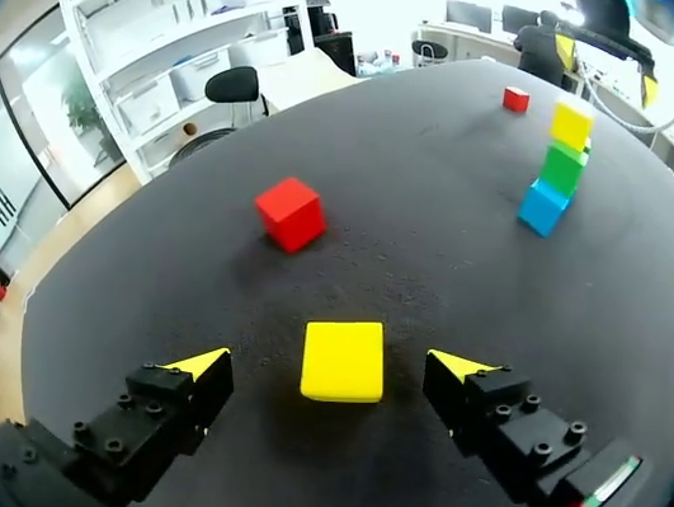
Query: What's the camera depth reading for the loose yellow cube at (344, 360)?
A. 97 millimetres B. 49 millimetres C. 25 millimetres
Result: A. 97 millimetres
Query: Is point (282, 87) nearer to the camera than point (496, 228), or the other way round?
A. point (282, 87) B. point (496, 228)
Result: B. point (496, 228)
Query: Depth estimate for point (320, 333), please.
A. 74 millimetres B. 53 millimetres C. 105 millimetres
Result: C. 105 millimetres
